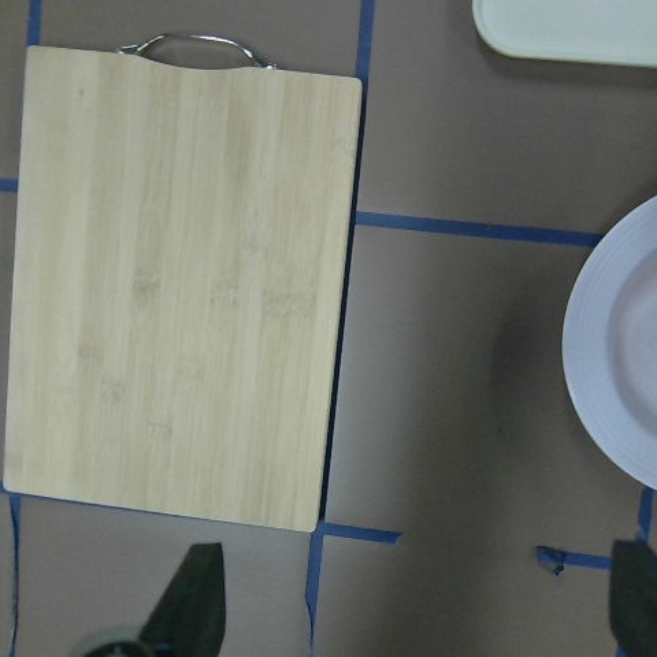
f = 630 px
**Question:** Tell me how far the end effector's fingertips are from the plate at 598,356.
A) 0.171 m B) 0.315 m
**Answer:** B

